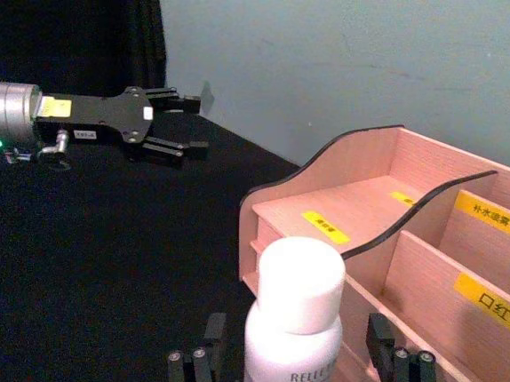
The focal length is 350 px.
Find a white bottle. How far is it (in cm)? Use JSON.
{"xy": [294, 329], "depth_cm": 13.9}
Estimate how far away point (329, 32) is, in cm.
48.8
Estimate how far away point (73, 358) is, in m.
0.257
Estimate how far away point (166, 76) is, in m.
0.933
